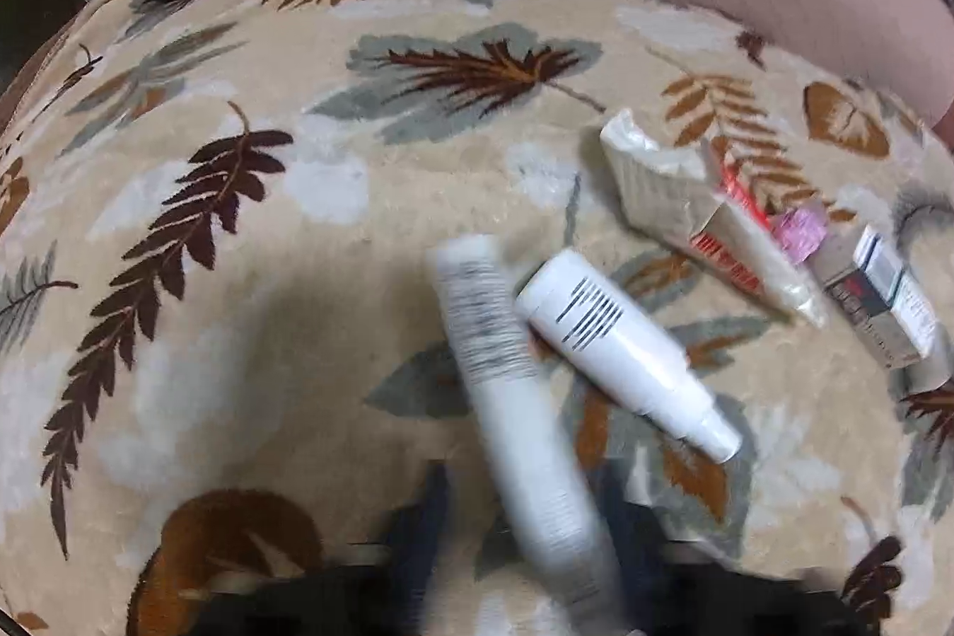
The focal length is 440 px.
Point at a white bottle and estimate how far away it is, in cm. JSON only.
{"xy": [619, 348], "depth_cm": 14.3}
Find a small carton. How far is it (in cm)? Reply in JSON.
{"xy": [881, 298], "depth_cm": 16.6}
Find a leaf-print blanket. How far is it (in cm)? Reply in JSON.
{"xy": [244, 327], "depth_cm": 14.0}
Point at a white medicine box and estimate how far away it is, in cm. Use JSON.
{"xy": [520, 411], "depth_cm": 12.2}
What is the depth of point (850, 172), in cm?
24.1
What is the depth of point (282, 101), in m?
0.179
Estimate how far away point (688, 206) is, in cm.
14.9
